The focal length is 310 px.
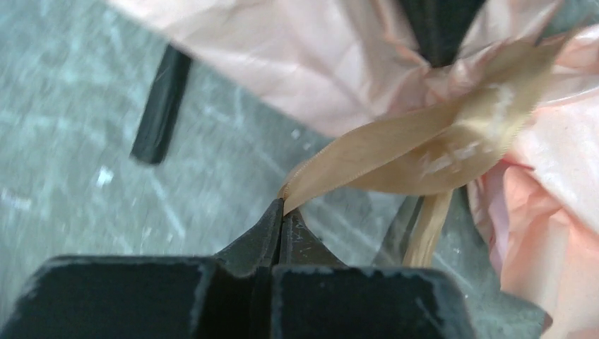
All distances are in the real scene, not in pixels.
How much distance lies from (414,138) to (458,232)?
8.8cm

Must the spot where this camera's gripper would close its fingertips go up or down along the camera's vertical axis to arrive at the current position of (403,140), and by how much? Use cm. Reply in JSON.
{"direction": "up", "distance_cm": 3.0}

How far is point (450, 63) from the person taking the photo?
0.153m

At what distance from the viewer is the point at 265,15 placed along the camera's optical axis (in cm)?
13.2

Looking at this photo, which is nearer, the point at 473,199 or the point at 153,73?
the point at 473,199

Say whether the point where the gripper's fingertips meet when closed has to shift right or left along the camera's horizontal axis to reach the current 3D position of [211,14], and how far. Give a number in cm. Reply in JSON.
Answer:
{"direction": "left", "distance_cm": 3.3}

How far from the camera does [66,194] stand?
215mm

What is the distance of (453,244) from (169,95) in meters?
0.194

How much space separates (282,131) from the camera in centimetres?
18.8

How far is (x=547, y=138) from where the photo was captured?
12.8 centimetres

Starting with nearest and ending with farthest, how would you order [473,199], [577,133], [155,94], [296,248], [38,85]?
[296,248]
[577,133]
[473,199]
[155,94]
[38,85]

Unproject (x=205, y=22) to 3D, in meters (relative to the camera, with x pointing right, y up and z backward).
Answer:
(-0.043, 0.068, -0.138)

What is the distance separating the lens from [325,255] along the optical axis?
8.3 centimetres

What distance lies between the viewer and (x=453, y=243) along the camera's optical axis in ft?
0.594

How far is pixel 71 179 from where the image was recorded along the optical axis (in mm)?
213

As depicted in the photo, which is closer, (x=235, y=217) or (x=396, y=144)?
(x=396, y=144)

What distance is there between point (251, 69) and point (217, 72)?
4.1cm

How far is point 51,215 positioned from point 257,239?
208 millimetres

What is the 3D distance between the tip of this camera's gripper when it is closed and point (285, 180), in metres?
0.043

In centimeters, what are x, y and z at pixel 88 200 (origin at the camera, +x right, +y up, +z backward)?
(-14.8, -2.0, -21.3)

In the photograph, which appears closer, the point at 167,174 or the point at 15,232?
the point at 167,174

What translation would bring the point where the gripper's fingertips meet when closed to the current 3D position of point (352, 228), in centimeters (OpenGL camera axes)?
(3.9, -1.8, -3.9)

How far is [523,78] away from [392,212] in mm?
97

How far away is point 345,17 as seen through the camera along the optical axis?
0.113 meters

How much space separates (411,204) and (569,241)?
7.3 centimetres

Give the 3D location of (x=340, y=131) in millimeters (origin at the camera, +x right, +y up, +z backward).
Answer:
(23, 22, -167)

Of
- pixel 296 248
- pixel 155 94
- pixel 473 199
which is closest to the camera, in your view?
pixel 296 248
